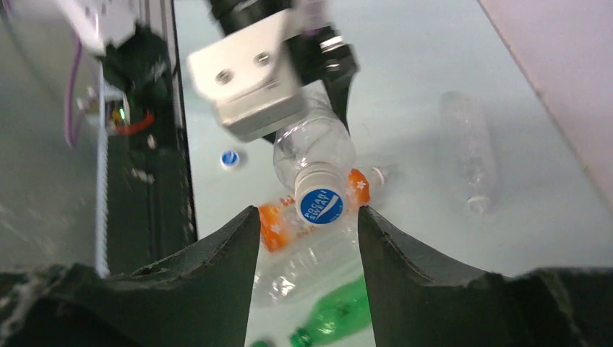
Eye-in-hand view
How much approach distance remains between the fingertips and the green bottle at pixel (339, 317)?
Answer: 28 mm along the approach axis.
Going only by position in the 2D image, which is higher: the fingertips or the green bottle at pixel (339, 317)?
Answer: The fingertips are higher in the 2D image.
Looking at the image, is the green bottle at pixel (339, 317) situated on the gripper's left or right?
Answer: From what I can see, right.
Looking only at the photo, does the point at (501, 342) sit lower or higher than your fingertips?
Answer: The point at (501, 342) is lower in the photo.
